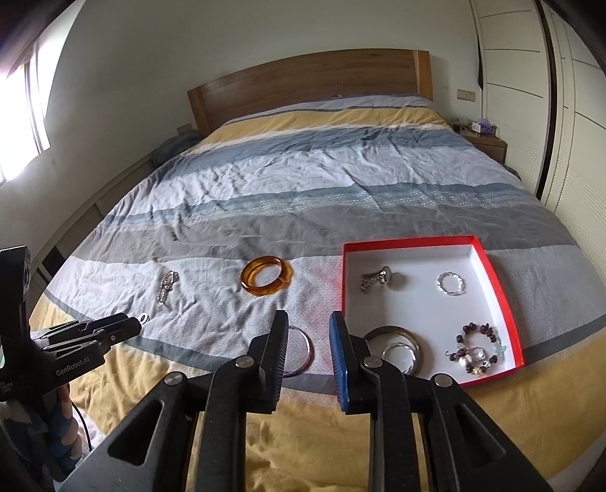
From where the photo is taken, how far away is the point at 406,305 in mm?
275

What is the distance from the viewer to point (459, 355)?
207mm

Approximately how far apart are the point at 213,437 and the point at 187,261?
0.436 metres

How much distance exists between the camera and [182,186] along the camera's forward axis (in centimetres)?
80.0

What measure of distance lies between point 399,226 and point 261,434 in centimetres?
37.8

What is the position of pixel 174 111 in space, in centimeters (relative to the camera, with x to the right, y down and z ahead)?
(-118.1, -129.4, 150.2)

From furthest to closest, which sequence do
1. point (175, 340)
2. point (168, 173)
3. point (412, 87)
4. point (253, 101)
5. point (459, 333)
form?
point (253, 101), point (412, 87), point (168, 173), point (175, 340), point (459, 333)

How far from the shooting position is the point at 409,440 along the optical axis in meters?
0.039

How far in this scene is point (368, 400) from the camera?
59mm

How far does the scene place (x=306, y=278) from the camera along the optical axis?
343mm

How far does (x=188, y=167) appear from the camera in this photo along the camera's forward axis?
1.031m

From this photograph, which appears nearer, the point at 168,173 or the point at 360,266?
the point at 360,266

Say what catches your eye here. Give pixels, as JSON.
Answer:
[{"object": "red box", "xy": [492, 265]}]

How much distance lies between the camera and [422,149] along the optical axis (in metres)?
0.704

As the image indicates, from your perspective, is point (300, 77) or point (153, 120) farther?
point (153, 120)

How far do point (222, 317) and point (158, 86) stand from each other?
2229 millimetres

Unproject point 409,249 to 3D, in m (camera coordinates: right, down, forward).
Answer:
(0.146, -0.012, 0.315)

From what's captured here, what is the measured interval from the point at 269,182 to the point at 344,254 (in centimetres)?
42.8
